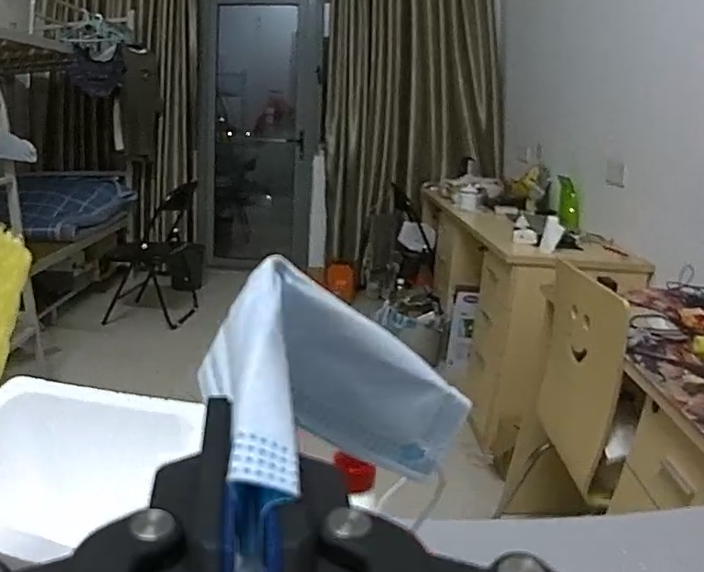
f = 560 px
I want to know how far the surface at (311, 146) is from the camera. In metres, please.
3.872 metres
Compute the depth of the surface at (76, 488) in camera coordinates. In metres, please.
0.380 metres
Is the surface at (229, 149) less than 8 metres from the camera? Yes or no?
yes
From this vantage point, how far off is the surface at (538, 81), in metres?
2.958 metres
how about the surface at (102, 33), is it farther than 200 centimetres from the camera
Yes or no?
yes
